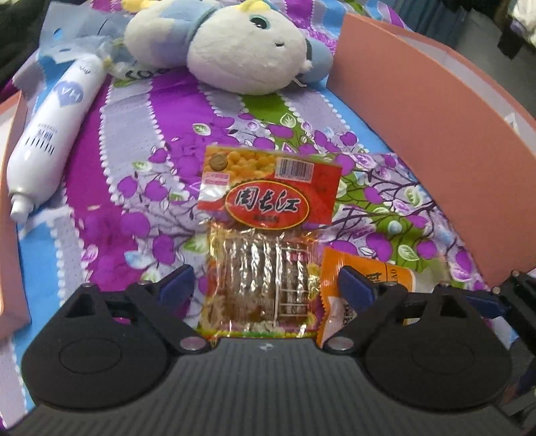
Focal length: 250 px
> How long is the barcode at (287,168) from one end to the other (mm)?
25 millimeters
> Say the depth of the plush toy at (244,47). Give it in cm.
20.5 centimeters
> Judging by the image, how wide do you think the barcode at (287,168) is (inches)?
0.6 inches
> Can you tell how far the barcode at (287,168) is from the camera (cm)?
17.0 centimeters
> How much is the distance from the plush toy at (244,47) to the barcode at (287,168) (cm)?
13.8 centimeters
